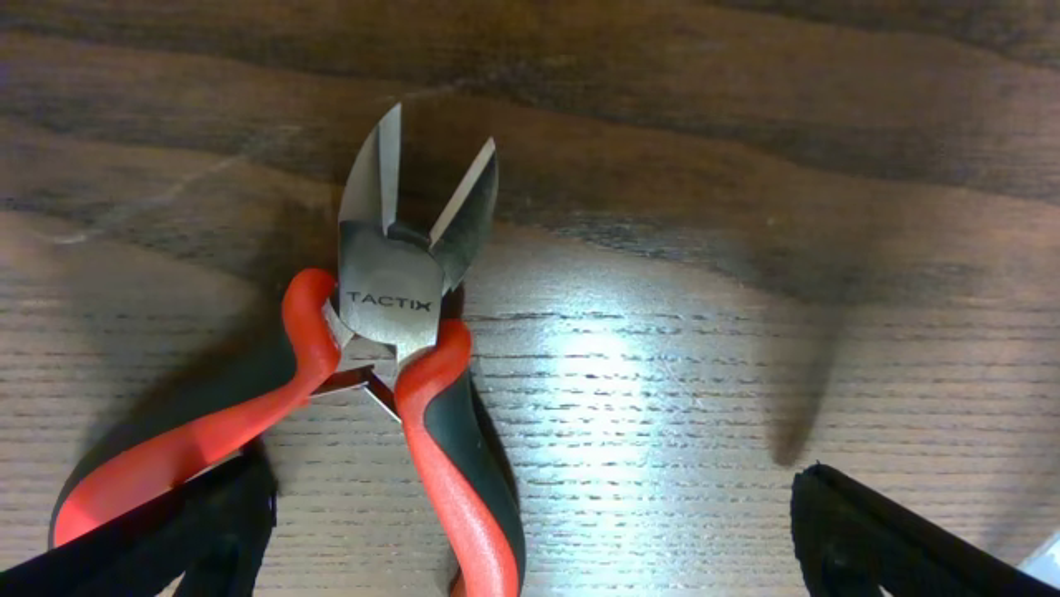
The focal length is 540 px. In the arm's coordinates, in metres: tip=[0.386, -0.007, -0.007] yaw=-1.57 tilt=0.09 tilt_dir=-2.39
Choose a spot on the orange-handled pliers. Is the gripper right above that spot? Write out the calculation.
Orange-handled pliers: at (403, 266)
Going straight down, the gripper lands at: (529, 471)
Gap right in the picture ≈ -0.017 m
Gap up in the picture ≈ 0.046 m
Picture right, in the arm's axes = (cos(yaw), sin(yaw)) = (cos(-1.57), sin(-1.57)) = (0.001, -1.000)
Picture up, in the arm's axes = (-sin(yaw), cos(yaw)) = (1.000, 0.001)
Move = gap right × picture right + gap up × picture up = -0.017 × (0.001, -1.000) + 0.046 × (1.000, 0.001) = (0.046, 0.017) m
Goal = tip + move = (0.386, -0.007) + (0.046, 0.017) = (0.432, 0.010) m
Length of the move = √(0.046² + 0.017²) = 0.049 m
Lined up (within 0.02 m)? 0.049 ≥ 0.02, so no
